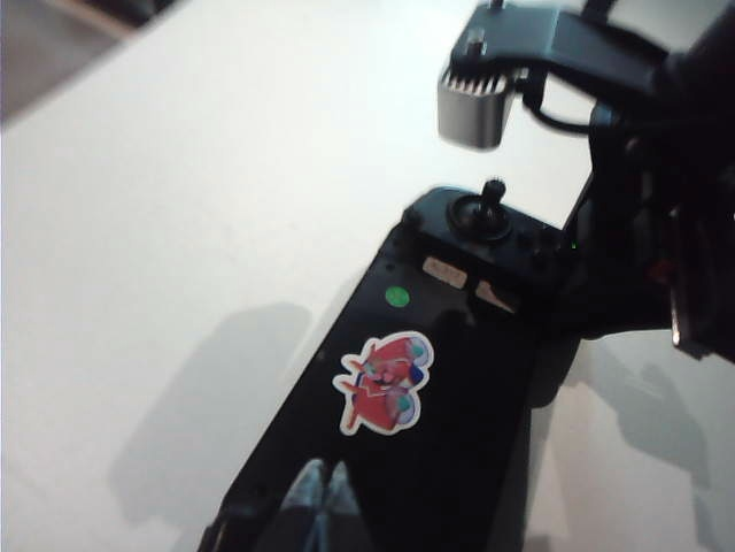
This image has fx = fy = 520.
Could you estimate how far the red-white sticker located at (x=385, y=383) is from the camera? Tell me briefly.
Estimated at 19.0 centimeters.
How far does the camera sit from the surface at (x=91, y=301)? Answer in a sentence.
The depth is 21.2 centimeters.
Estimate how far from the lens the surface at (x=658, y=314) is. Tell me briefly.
Roughly 19.1 centimeters.
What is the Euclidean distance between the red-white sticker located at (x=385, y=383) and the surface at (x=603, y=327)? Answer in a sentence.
I'd say 9.7 centimeters.
